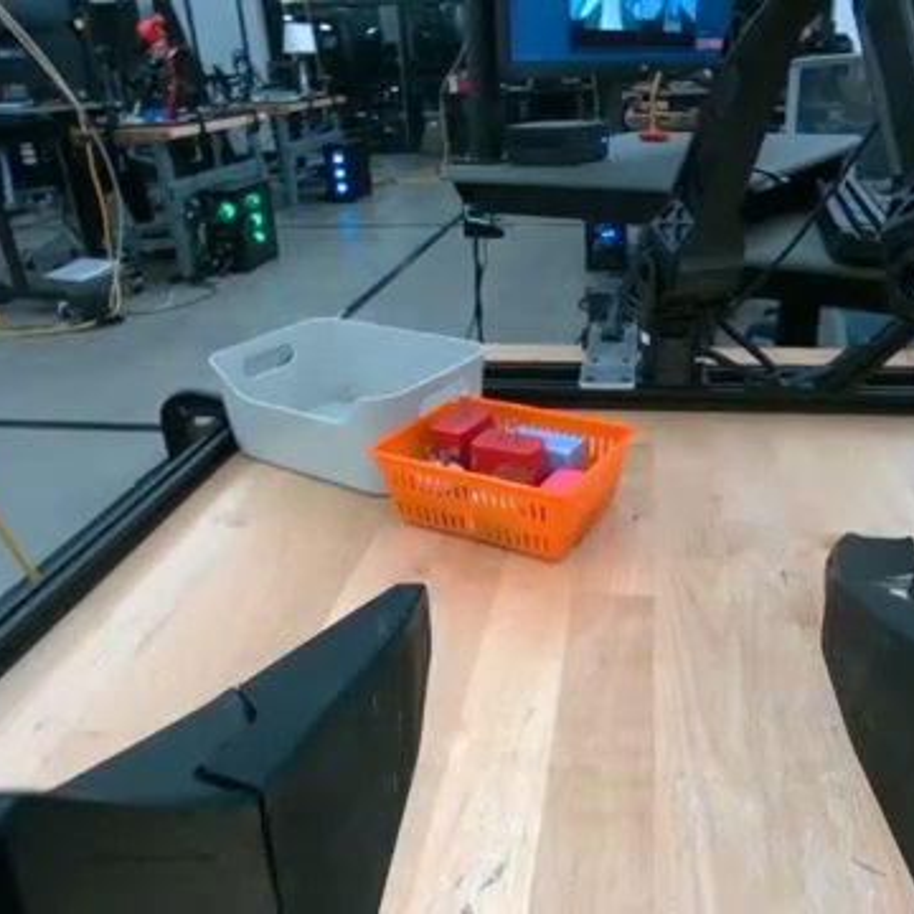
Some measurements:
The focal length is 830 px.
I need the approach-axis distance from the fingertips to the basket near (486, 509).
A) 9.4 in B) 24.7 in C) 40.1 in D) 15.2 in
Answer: D) 15.2 in
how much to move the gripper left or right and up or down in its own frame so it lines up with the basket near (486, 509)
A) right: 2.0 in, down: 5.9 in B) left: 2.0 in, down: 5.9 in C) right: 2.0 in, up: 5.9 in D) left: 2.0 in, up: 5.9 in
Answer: B) left: 2.0 in, down: 5.9 in
